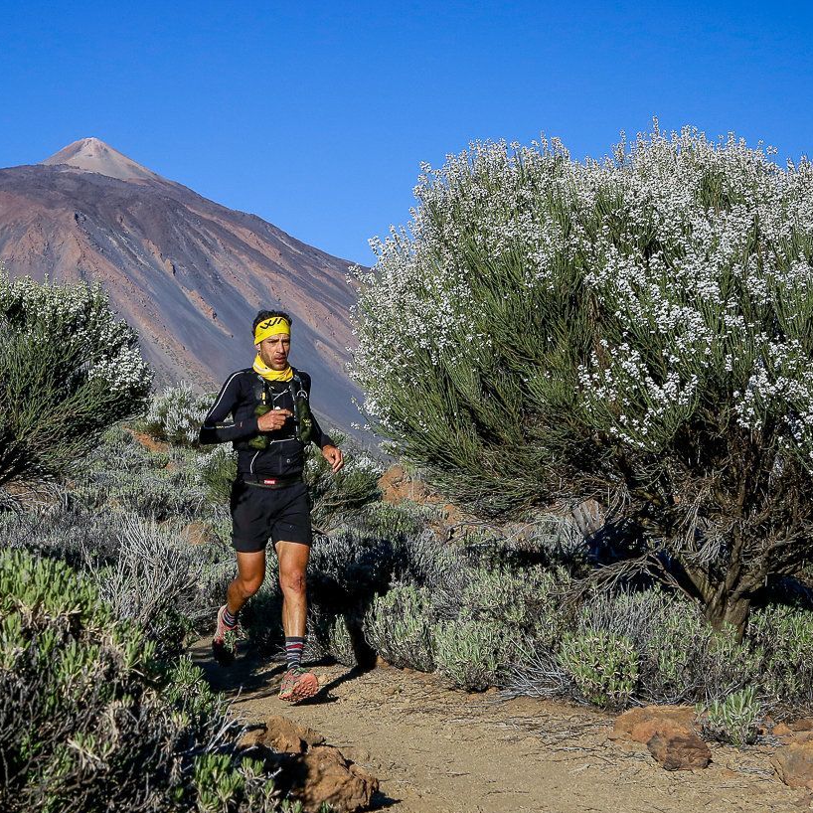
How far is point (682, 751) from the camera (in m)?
4.45
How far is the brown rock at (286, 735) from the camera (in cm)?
395.1
